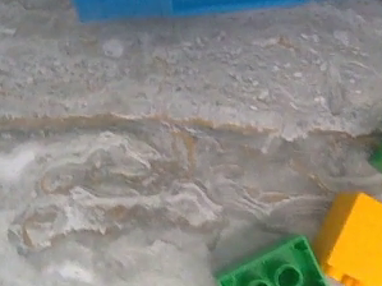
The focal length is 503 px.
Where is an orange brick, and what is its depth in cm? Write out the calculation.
Location: (366, 240)
Endpoints: (340, 282), (380, 202)
Span in the image = √((380 - 340)² + (282 - 202)²) = 89 px
Physical span ≈ 4.5 cm
Depth = focal length · physical span / span in the image = 503 · 4.5 / 89 = 25.4 cm
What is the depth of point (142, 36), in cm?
26.5
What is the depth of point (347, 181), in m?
0.28
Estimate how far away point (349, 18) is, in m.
0.29
